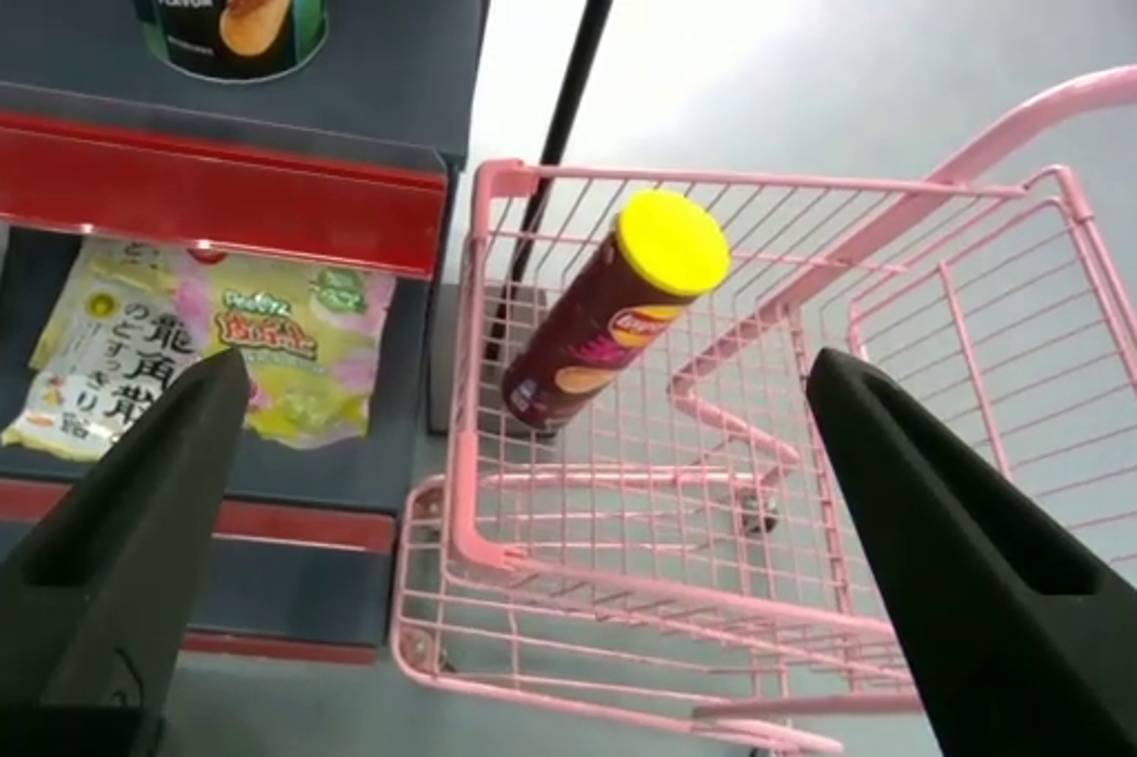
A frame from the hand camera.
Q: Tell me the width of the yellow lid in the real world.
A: approximately 6.8cm
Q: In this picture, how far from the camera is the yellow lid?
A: approximately 40.9cm
